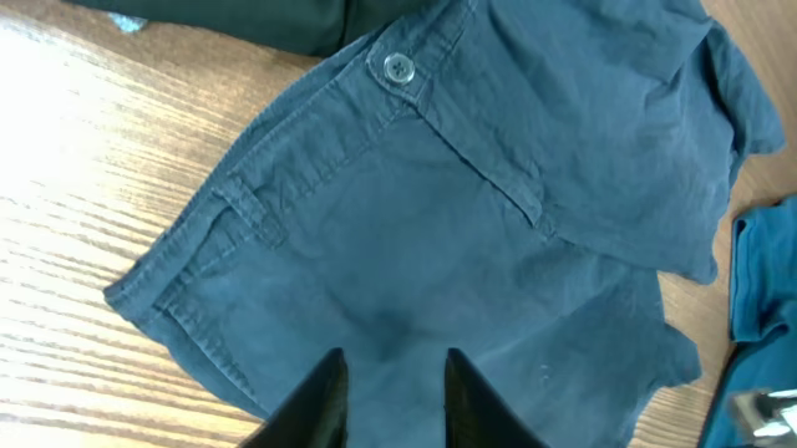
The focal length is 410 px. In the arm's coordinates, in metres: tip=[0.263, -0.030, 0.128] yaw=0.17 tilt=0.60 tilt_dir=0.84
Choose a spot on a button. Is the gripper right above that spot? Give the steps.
Button: at (400, 66)
Spot straight below the gripper: (276, 266)
Offset right in the image ≈ 0.068 m
Offset up in the image ≈ 0.111 m
Image right, in the arm's axes = (cos(yaw), sin(yaw)) = (cos(0.17), sin(0.17)) = (0.986, 0.169)
Image up, in the arm's axes = (-sin(yaw), cos(yaw)) = (-0.169, 0.986)
Move = offset right × image right + offset up × image up = 0.068 × (0.986, 0.169) + 0.111 × (-0.169, 0.986) = (0.048, 0.121) m
New position = tip + move = (0.263, -0.030) + (0.048, 0.121) = (0.311, 0.091) m
Length of the move = √(0.048² + 0.121²) = 0.130 m
Lined up (within 0.02 m)? 0.130 ≥ 0.02, so no
